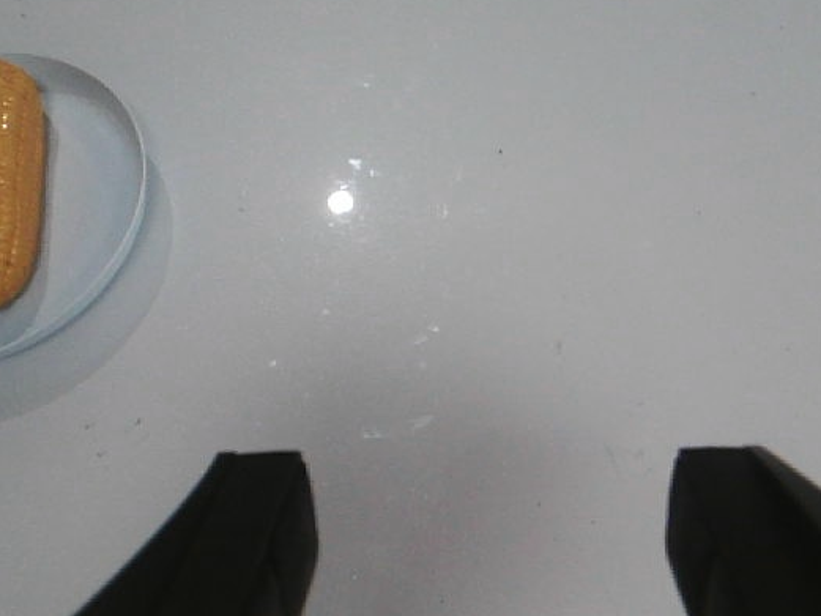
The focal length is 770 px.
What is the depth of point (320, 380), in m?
0.369
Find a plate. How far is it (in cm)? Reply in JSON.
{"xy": [107, 222], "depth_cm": 40.5}
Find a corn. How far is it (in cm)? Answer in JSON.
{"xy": [5, 175], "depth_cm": 37.8}
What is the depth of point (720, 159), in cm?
41.6
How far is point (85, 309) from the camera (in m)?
0.386
